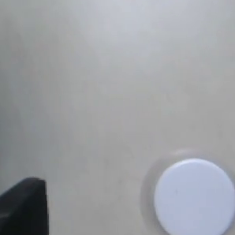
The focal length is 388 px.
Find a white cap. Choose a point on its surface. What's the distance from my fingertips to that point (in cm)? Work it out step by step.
Where the fingertips would meet: at (170, 205), depth ≈ 12.0 cm
White cap: at (195, 200), depth ≈ 17.9 cm
Forward = object depth - fingertip depth = 17.9 - 12.0 = 5.9 cm
Right of the fingertips ≈ 1.1 cm
Down from the fingertips ≈ 1.3 cm
Straight-line distance = sqrt(forward^2 + right^2 + down^2) = sqrt(5.9^2 + 1.1^2 + 1.3^2) = 6.1 cm
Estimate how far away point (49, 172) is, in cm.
33.8
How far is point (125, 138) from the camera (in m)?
0.344
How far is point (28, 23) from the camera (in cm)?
37.3
